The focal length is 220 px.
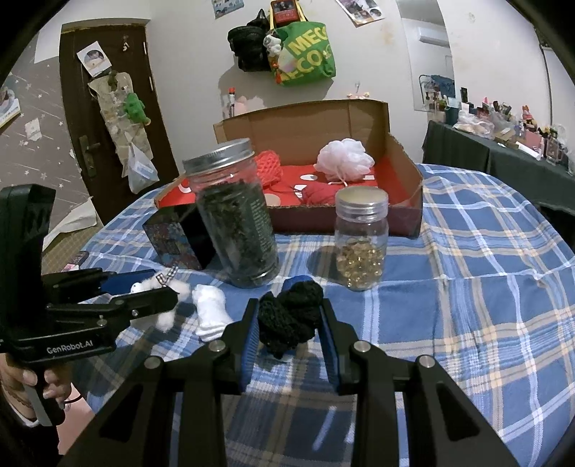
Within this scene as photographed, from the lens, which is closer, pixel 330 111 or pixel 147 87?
pixel 330 111

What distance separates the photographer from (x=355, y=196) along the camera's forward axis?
5.86 inches

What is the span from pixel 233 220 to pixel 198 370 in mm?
117

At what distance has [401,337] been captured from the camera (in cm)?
13.4

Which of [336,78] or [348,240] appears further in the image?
[336,78]

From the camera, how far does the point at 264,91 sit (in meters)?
1.067

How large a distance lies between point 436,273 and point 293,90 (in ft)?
4.208

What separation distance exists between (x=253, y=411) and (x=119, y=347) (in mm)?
153

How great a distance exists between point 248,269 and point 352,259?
88 mm

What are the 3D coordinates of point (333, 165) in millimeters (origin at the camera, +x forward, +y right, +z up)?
(330, 72, 135)

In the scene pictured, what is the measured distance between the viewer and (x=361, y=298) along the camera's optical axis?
0.554 ft

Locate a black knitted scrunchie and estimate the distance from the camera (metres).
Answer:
(291, 316), 0.108 metres

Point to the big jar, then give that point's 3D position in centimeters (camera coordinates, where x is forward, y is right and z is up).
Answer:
(237, 223), at (16.3, -3.8, 2.0)

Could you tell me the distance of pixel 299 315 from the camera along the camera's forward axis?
0.357 ft

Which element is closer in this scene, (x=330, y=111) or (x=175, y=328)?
(x=175, y=328)

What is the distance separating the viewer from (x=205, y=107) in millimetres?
1188

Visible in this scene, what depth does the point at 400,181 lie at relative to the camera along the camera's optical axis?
265 millimetres

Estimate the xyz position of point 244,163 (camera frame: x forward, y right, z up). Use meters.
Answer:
(0.146, -0.031, 0.061)

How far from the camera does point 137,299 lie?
4.81 inches
